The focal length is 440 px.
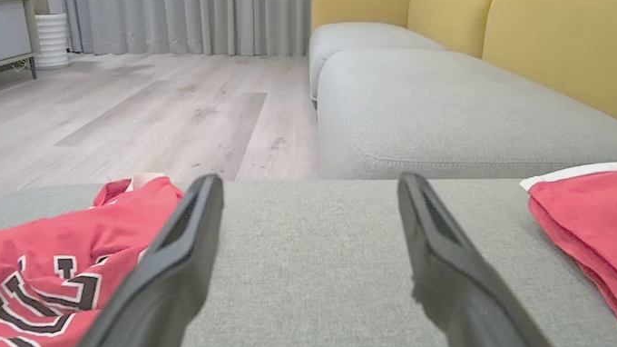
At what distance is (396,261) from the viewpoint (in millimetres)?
338

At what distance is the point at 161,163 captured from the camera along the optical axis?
1.487m

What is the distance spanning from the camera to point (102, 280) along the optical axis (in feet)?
0.871

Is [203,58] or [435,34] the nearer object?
[435,34]

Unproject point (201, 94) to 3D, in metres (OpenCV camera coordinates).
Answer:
(-0.575, -0.431, 2.382)

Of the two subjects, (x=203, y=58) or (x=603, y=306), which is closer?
(x=603, y=306)

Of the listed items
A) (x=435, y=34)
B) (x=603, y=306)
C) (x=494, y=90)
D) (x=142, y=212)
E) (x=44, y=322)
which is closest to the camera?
(x=44, y=322)

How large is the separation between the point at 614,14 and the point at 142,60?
10.160 feet

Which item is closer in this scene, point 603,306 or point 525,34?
point 603,306

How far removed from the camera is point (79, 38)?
362.1 centimetres

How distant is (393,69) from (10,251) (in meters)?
1.009

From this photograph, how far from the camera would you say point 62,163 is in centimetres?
147.0

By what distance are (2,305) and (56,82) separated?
2.762m

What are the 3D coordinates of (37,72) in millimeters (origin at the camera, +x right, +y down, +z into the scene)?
(-1797, -672, 2882)

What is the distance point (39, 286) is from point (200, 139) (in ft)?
4.931

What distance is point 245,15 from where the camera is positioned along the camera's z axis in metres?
3.577

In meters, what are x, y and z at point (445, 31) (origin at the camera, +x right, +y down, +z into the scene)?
(0.625, -0.647, 1.984)

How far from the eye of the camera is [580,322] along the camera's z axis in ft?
0.915

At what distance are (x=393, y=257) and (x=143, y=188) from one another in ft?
0.750

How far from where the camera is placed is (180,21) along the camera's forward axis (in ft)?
11.788

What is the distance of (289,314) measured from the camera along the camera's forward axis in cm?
28.4

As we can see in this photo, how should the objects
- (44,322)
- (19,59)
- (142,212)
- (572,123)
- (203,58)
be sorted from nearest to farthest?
(44,322), (142,212), (572,123), (19,59), (203,58)

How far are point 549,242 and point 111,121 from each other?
6.231ft
